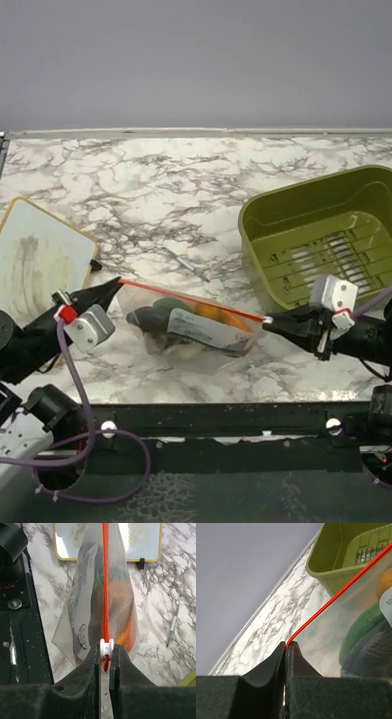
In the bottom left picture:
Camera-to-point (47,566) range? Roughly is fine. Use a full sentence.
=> Point (47,566) has a depth from the camera of 57 cm.
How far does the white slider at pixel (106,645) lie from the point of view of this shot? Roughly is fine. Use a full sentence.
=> The distance between the lens and the white slider at pixel (106,645) is 14 cm.
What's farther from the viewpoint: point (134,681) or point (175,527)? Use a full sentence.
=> Given point (134,681) and point (175,527), the farther one from the lens is point (175,527).
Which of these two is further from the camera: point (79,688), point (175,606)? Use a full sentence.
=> Of the two, point (79,688) and point (175,606), the farther is point (175,606).
